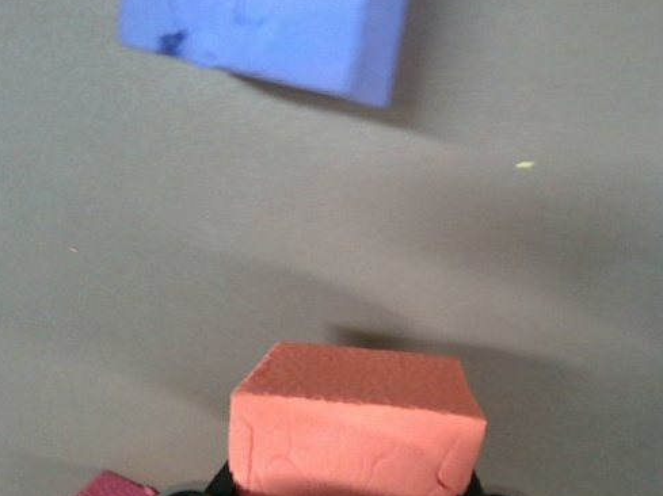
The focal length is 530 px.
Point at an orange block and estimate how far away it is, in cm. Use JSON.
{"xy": [357, 442], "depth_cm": 12.2}
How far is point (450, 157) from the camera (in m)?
0.184
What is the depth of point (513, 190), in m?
0.184
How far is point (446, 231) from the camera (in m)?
0.191
